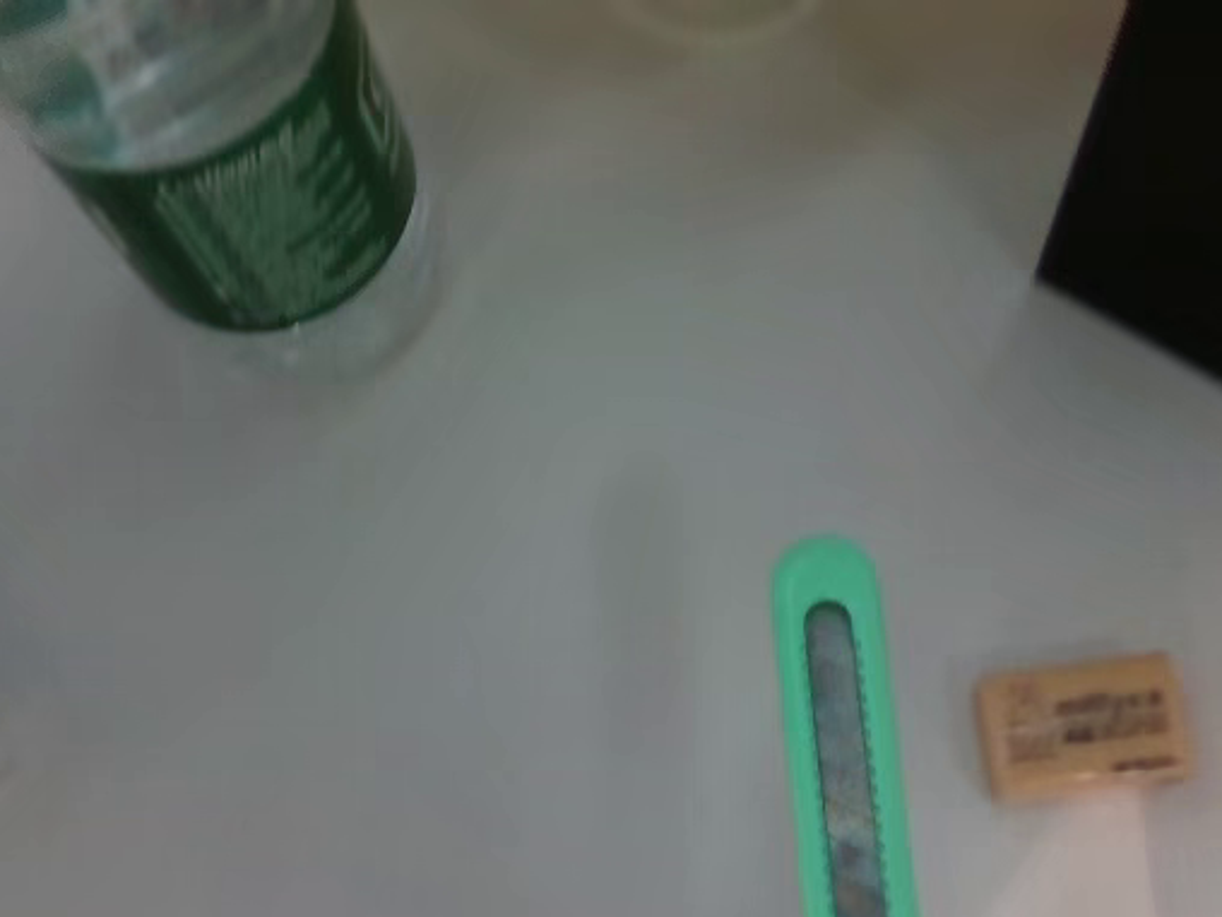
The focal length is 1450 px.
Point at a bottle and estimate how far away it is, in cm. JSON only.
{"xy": [220, 157], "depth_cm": 22.9}
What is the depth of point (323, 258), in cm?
26.2
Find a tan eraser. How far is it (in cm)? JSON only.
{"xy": [1083, 725], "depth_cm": 25.3}
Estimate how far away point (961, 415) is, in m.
0.284
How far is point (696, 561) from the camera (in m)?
0.284
